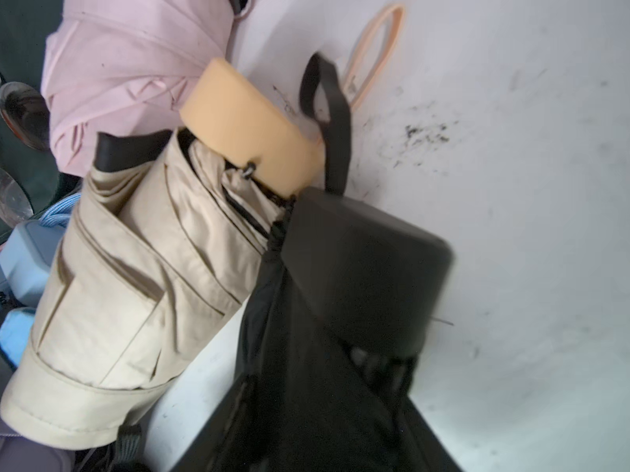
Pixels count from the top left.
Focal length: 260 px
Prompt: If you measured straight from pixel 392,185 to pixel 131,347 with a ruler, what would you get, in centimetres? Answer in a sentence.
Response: In the real scene, pixel 392,185 and pixel 131,347 are separated by 11.7cm, point to point.

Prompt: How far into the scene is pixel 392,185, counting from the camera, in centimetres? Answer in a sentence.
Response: The z-distance from the camera to pixel 392,185 is 11.2cm.

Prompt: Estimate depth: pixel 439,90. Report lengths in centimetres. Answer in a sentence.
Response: Pixel 439,90 lies at roughly 10.6cm from the camera.

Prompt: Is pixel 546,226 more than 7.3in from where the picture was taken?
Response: no

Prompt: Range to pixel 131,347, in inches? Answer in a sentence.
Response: Pixel 131,347 is at a depth of 3.8in.

